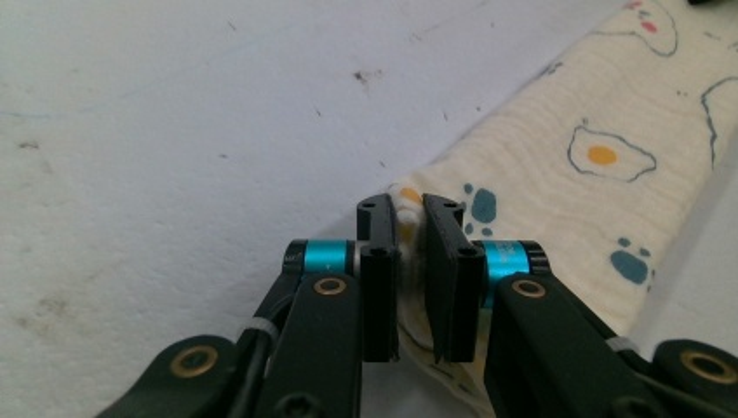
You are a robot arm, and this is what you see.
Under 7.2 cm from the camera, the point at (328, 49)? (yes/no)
no
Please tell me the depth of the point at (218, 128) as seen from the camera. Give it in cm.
13
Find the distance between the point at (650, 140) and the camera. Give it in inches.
6
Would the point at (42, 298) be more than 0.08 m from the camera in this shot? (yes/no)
yes
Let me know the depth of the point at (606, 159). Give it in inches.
5
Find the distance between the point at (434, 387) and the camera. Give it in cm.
9
